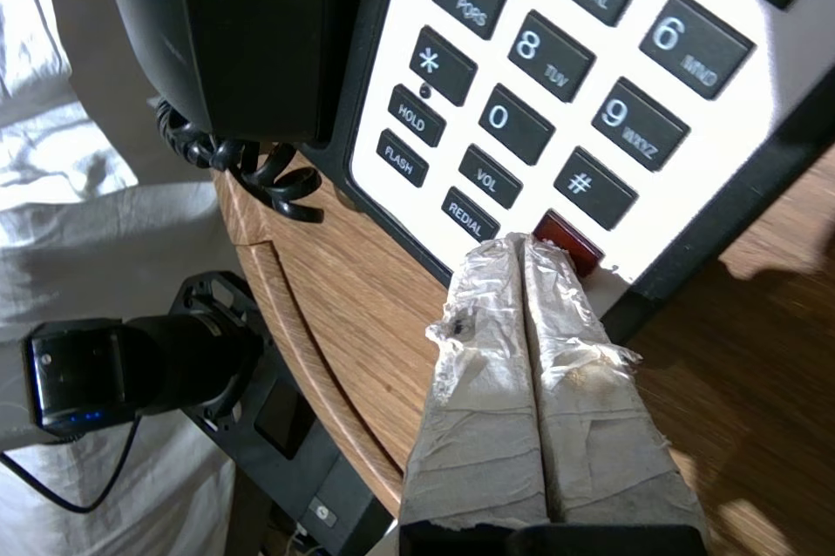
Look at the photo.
A ruler laid along the keypad at pixel (550, 56) would read about 0.6 inches.
